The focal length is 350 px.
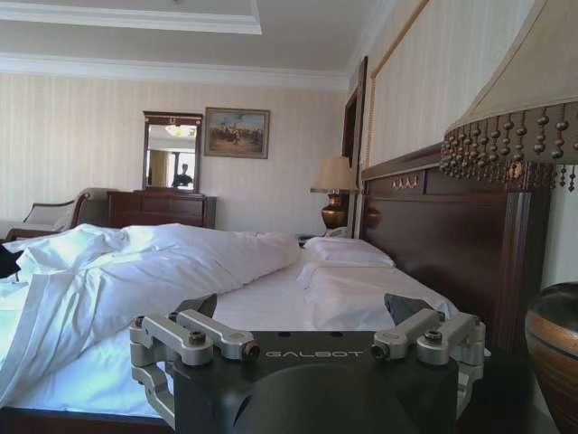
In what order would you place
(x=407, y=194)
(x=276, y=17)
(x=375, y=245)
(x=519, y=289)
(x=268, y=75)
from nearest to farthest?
(x=519, y=289), (x=407, y=194), (x=375, y=245), (x=276, y=17), (x=268, y=75)

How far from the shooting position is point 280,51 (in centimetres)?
383.7

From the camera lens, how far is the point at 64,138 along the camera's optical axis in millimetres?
4478

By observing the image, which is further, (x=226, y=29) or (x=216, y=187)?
(x=216, y=187)

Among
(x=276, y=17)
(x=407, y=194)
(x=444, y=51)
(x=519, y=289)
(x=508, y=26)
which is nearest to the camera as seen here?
(x=519, y=289)

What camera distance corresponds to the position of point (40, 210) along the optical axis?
441.8 centimetres

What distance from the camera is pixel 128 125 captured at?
14.607 feet

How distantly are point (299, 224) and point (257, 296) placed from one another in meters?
3.196

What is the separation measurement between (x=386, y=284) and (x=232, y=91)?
383.8 centimetres

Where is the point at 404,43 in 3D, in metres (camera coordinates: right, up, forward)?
(0.710, 1.042, 2.084)

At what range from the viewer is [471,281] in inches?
42.69

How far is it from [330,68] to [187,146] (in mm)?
1982

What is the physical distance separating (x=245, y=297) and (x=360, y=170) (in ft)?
7.101

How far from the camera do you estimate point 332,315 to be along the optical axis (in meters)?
0.980

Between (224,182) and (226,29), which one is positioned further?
(224,182)

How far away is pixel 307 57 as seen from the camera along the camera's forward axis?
3936 millimetres

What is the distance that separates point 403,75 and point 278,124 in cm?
250.5

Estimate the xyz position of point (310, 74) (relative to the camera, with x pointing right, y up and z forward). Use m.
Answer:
(0.317, 1.790, 4.359)

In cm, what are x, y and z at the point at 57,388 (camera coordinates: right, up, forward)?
(-57.5, -42.8, 88.9)

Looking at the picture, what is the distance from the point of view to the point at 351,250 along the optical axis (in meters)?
1.948

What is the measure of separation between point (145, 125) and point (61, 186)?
4.501 ft

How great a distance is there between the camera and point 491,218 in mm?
1007

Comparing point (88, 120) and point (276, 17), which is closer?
point (276, 17)
